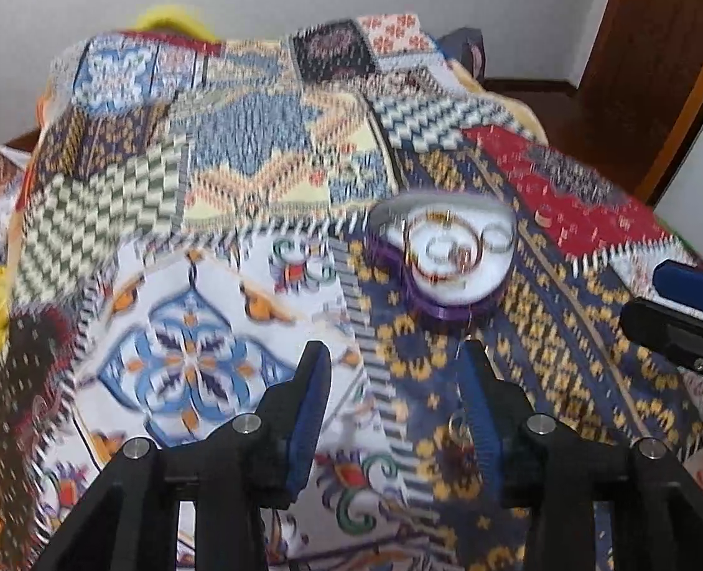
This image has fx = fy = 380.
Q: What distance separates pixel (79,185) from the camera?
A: 14.3in
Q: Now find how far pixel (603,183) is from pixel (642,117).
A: 67.1in
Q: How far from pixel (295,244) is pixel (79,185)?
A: 12.6in
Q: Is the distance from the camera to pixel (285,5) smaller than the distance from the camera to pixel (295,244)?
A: No
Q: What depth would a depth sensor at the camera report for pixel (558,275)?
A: 9.3in
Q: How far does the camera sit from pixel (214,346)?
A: 7.7in
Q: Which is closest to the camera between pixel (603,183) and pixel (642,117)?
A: Pixel (603,183)
